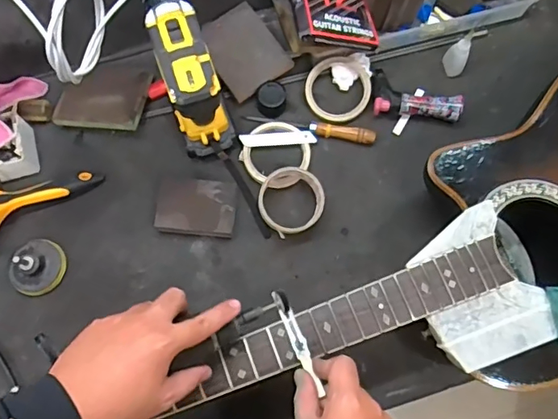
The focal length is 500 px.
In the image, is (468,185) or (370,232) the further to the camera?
(370,232)

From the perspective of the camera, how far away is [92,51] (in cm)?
51.5

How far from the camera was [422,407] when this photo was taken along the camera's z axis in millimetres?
1331

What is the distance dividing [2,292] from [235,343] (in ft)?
1.098

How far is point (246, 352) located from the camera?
535 millimetres

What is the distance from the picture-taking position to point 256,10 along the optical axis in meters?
0.735

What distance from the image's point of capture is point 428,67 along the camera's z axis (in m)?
0.753

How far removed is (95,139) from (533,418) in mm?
1299

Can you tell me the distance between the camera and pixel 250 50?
719mm

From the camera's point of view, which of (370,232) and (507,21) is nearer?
(370,232)

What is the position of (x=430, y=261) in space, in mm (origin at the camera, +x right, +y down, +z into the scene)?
(168, 58, 557)

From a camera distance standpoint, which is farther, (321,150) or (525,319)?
(321,150)

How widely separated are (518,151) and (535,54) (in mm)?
260

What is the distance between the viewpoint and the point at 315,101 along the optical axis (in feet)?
2.383

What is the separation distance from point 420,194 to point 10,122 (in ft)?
1.860

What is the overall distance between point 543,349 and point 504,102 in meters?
0.362

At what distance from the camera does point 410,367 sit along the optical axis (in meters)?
0.636

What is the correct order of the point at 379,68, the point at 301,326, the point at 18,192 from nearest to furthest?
1. the point at 301,326
2. the point at 18,192
3. the point at 379,68

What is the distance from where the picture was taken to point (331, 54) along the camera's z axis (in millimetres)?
722

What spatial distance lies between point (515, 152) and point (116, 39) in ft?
1.800

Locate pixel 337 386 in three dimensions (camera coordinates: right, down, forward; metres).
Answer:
(0.053, 0.161, 0.456)

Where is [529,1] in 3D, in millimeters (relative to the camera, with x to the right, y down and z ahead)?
(370, -308, 743)

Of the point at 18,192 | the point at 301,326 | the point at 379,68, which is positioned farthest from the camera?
the point at 379,68
